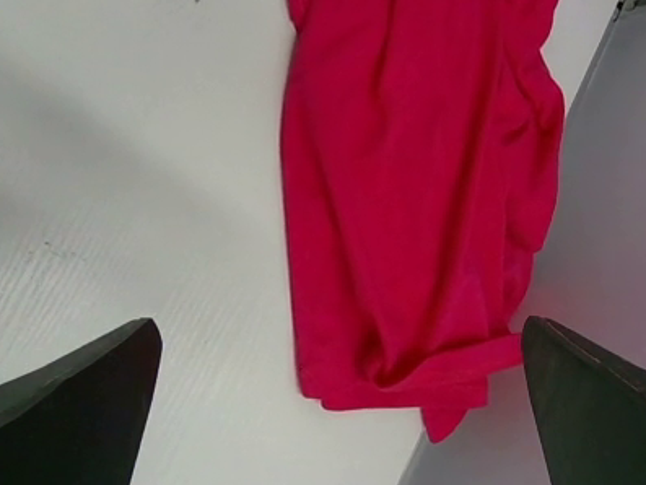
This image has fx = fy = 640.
what is distance of the spot at (435,417) to the camera
That's 44.3 cm.
hey which is further back, the spot at (2,472) or the spot at (419,189)
The spot at (419,189) is the farther one.
How far into the scene is the spot at (497,288), counting from the camera?
It's about 42.9 cm away.
I need to know which is nearer the camera, the spot at (505,62) or the spot at (228,77).
The spot at (228,77) is nearer the lens.
